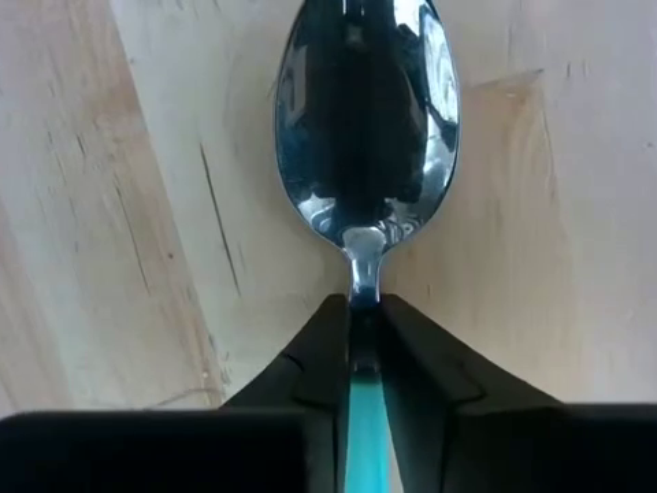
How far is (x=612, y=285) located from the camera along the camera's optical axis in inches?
3.90

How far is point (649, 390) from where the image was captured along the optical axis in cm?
10.3

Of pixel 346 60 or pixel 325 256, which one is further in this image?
pixel 325 256

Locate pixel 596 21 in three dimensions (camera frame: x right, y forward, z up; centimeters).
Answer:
(5.4, 8.8, 4.5)

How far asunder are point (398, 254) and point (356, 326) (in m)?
0.020

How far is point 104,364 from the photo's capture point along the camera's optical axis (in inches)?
4.54

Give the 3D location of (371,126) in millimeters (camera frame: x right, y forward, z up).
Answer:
(8, 83, 22)

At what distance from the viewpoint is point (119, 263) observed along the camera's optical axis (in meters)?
0.109

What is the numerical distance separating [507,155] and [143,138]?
0.266ft

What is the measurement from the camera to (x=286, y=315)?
0.107 m

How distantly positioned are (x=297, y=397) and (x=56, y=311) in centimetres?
8.3

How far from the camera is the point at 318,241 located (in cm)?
10.3

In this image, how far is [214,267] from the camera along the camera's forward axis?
10.7cm

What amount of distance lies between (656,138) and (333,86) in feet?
0.225

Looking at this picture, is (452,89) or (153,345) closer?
(452,89)

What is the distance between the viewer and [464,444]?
63mm

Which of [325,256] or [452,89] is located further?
[325,256]

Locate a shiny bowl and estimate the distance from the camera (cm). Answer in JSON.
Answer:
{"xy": [364, 123], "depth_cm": 8.3}
